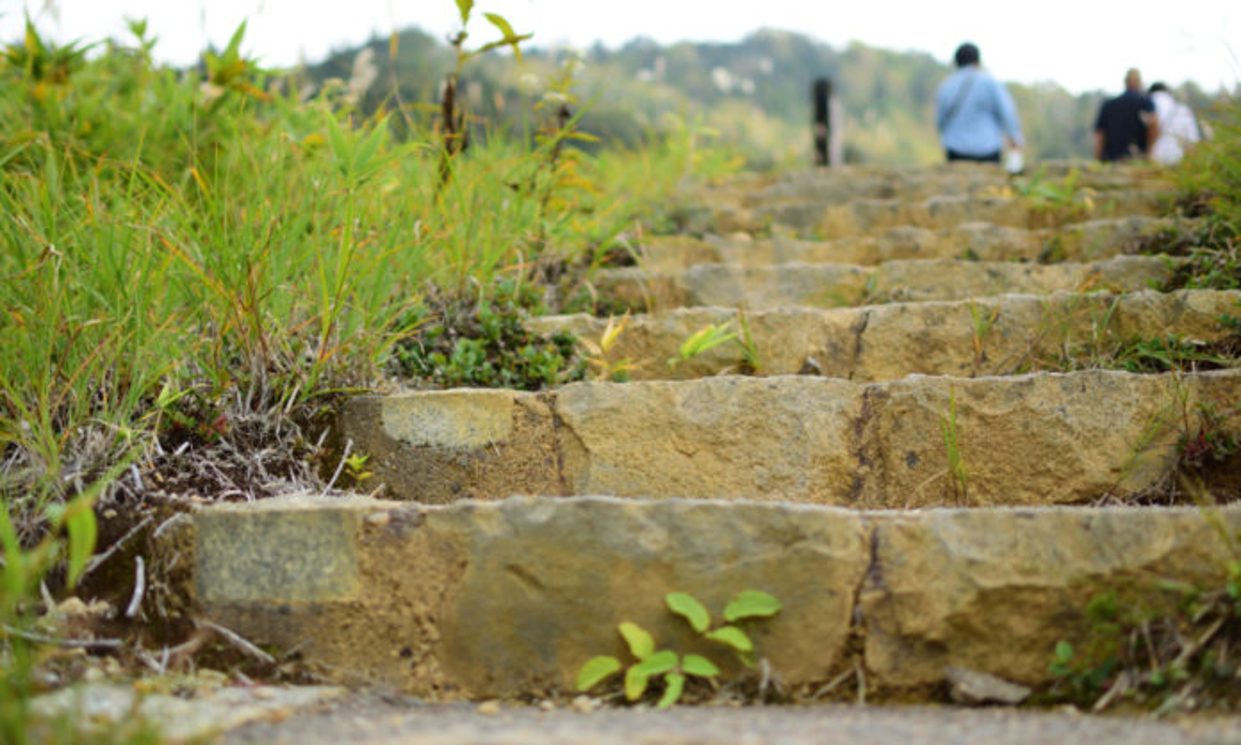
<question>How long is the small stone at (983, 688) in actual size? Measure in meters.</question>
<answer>0.072 meters</answer>
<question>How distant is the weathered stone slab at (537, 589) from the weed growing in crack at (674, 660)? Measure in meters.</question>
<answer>0.138 meters</answer>
